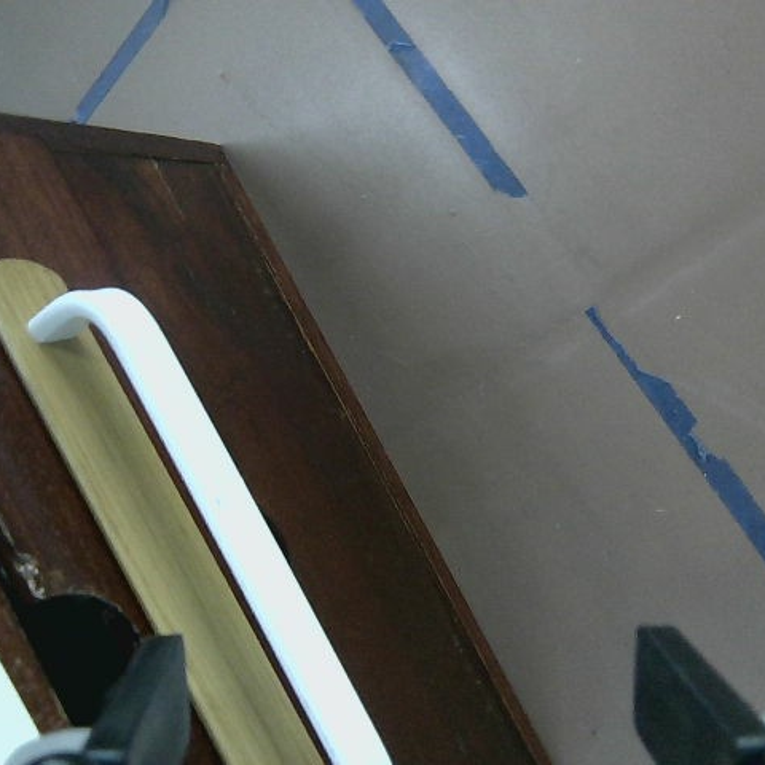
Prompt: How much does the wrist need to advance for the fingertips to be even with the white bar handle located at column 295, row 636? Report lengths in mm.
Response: approximately 19 millimeters

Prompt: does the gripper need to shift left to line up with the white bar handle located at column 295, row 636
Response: yes

